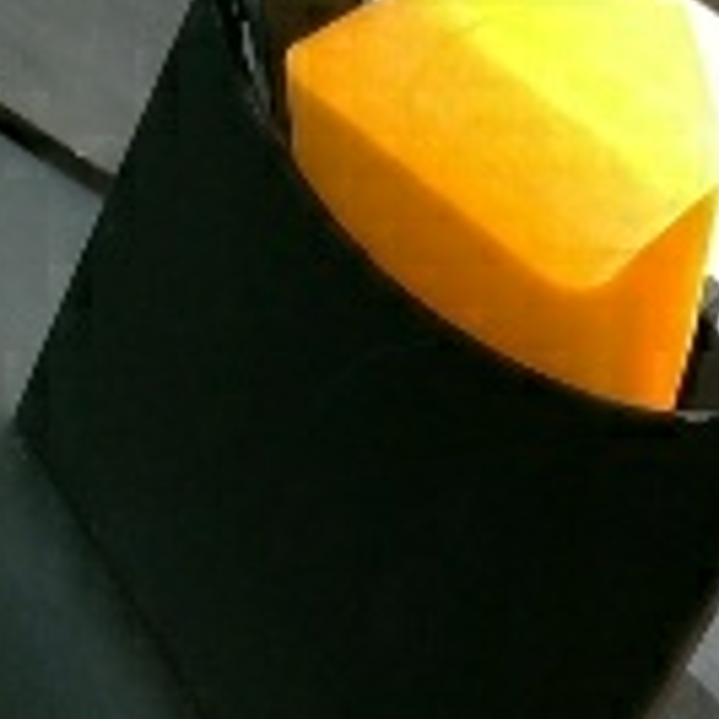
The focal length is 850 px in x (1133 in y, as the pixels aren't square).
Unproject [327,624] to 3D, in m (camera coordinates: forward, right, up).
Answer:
(0.117, -0.004, -0.028)

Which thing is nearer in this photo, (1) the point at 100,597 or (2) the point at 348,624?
(2) the point at 348,624

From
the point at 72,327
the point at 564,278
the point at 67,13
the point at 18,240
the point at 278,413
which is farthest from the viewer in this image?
the point at 67,13

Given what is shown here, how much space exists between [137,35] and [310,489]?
0.343m

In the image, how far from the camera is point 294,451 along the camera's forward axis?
126 millimetres

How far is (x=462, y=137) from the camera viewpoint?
0.123 metres

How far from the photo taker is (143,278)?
152mm

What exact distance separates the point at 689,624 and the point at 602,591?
0.033 feet

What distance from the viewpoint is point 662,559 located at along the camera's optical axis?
0.093 meters

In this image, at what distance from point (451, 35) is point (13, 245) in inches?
6.39

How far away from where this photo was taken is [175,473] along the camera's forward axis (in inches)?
5.48

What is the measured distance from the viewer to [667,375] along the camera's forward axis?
117 mm

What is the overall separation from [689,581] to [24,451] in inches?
4.67

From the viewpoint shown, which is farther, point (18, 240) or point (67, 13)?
point (67, 13)

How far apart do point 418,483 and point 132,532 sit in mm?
55

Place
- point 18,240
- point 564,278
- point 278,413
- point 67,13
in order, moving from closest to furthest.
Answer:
point 564,278 < point 278,413 < point 18,240 < point 67,13

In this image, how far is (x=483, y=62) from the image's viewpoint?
0.433 feet

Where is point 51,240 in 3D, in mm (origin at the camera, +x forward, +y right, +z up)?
(286, -99, 28)

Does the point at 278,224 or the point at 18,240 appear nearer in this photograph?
the point at 278,224

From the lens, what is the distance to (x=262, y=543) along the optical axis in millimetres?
126

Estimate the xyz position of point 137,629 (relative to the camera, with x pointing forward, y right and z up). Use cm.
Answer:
(13.4, -3.5, -3.2)

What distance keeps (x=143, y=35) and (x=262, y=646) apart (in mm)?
350

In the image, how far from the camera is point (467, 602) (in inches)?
4.16
